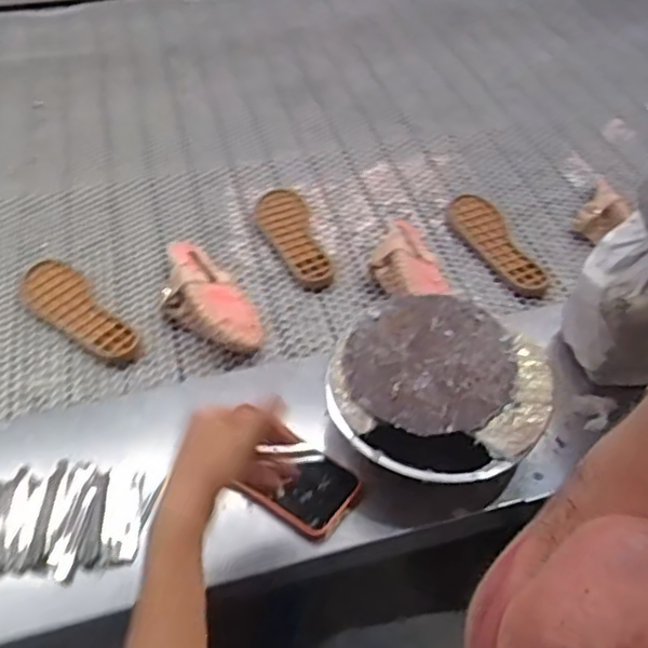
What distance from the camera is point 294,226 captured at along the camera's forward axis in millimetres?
1008

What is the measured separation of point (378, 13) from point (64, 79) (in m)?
0.685

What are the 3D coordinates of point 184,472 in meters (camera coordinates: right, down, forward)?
(-0.108, 0.114, 0.527)

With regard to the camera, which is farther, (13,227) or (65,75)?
(65,75)

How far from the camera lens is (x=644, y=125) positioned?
120.6 cm

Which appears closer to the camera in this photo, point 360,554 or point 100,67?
point 360,554

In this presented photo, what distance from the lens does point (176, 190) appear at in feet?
3.540

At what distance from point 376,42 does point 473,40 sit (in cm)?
21.6

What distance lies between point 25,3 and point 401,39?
849 mm

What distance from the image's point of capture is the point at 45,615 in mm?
592

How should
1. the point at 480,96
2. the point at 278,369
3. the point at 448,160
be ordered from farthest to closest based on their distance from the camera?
the point at 480,96 → the point at 448,160 → the point at 278,369

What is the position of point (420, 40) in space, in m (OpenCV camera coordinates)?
(0.206, -0.604, 1.459)

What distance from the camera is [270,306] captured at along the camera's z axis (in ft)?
2.969

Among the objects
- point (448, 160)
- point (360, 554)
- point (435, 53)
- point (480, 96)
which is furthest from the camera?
point (435, 53)

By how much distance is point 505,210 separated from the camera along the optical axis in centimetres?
103.0

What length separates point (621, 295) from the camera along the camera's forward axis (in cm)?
70.5

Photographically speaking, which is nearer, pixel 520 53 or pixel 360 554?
pixel 360 554

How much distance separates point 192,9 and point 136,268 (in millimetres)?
734

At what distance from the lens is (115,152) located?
1137 mm

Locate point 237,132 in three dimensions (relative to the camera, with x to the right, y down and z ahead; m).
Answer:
(-0.151, -0.332, 1.187)

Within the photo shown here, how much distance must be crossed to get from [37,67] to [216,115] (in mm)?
366

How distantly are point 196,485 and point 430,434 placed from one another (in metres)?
0.242

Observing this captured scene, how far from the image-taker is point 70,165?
1126 millimetres
